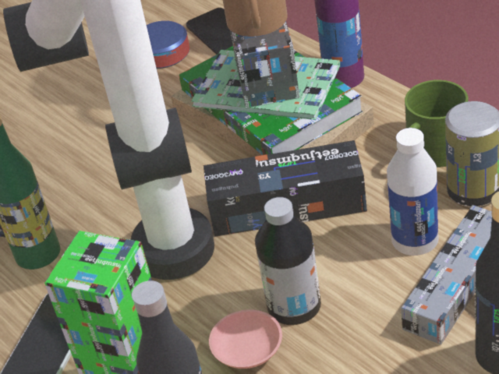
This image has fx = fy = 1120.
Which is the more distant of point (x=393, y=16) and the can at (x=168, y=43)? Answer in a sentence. That would be point (x=393, y=16).
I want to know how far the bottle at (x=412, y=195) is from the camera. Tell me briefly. Roughly 4.2 feet.
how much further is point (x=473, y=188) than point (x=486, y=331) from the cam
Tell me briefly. Estimated 0.7 feet.
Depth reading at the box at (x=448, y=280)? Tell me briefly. 4.1 feet, roughly.
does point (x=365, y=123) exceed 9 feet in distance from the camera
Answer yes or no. No
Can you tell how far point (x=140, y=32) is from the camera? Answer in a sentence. It's roughly 3.7 feet from the lens.
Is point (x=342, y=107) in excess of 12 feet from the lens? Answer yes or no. No
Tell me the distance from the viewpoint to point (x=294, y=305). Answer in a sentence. Point (x=294, y=305) sits about 4.1 feet away.
